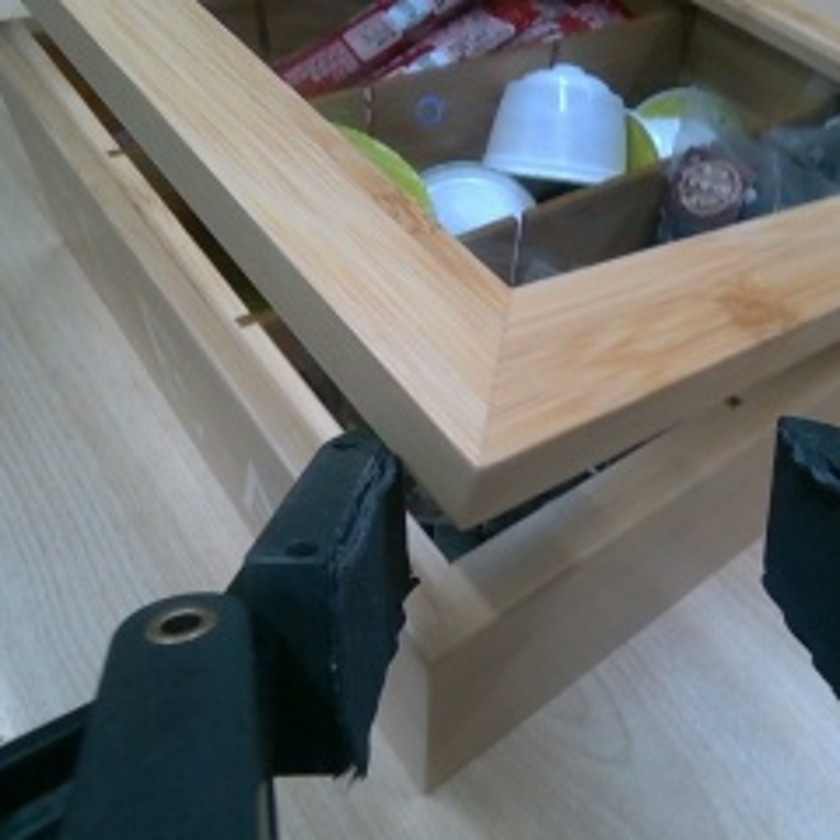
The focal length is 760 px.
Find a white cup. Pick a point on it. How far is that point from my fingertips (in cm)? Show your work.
Where the fingertips would meet: at (584, 464), depth ≈ 11.2 cm
White cup: at (558, 138), depth ≈ 22.3 cm
Ahead = object depth - fingertip depth = 22.3 - 11.2 = 11.1 cm
Right of the fingertips ≈ 0.1 cm
Down from the fingertips ≈ -8.9 cm
Straight-line distance = sqrt(ahead^2 + right^2 + down^2) = sqrt(11.1^2 + 0.1^2 + (-8.9)^2) = 14.2 cm
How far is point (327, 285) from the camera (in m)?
0.100
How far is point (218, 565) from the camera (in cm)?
19.6
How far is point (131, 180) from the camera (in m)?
0.175
